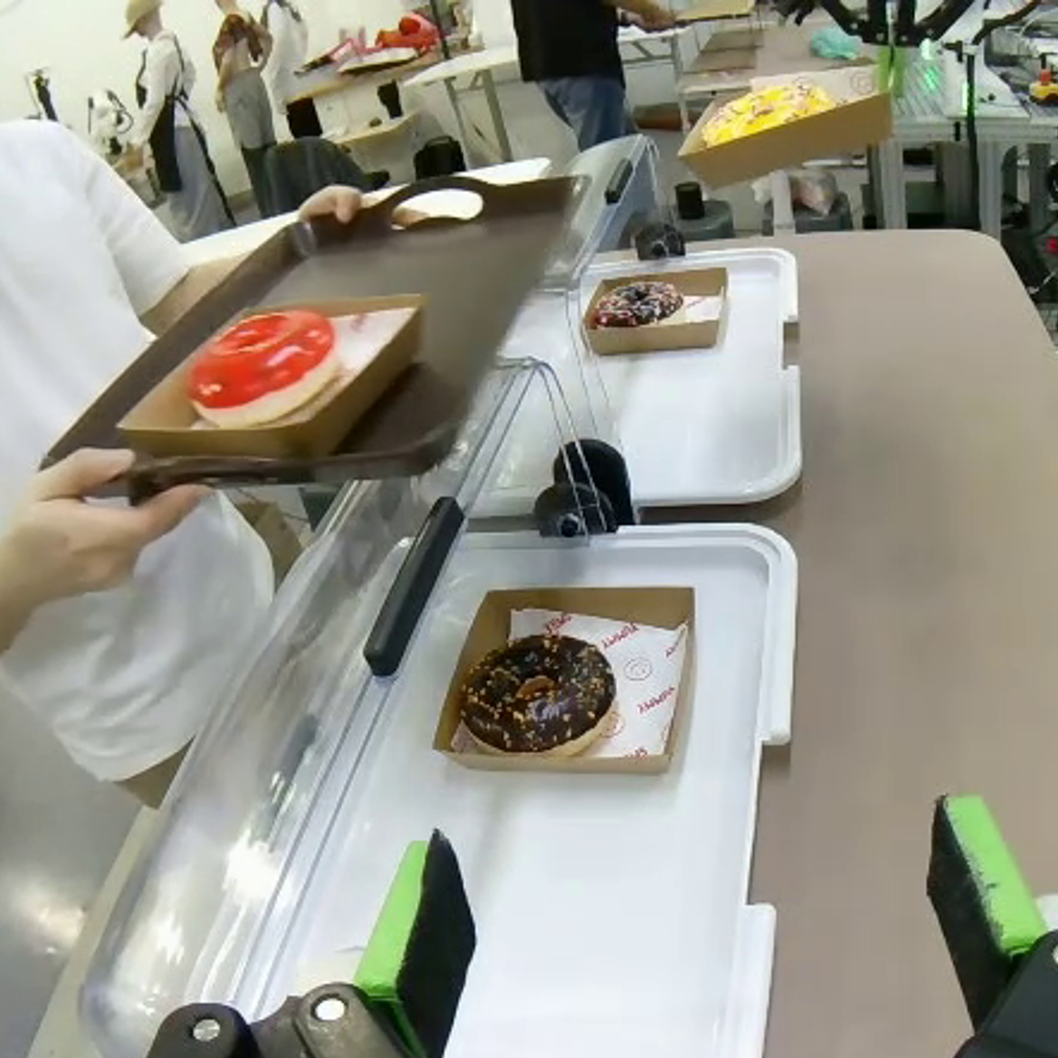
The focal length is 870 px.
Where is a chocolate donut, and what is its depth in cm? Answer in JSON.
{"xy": [538, 693], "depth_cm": 51.0}
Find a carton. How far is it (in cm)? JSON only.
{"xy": [650, 607], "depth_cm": 55.7}
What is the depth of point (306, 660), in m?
0.35
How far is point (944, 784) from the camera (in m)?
0.45
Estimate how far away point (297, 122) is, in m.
3.97
